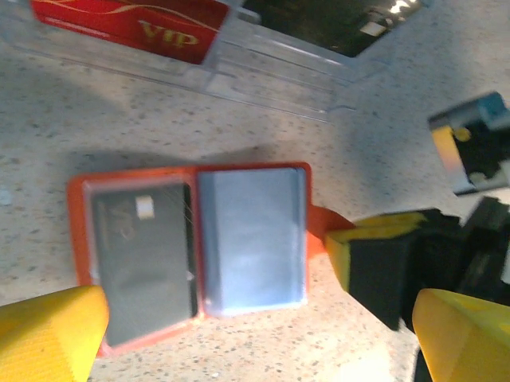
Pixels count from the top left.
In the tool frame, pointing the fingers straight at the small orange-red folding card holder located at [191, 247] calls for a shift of 42 millimeters to the left and 45 millimeters down.
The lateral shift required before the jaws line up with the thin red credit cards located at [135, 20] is 62 millimeters to the left.
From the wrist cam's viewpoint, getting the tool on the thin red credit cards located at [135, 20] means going up.
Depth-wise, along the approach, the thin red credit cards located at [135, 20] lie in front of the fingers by 105 millimeters.
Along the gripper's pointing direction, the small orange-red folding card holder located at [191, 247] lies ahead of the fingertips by 86 millimeters.
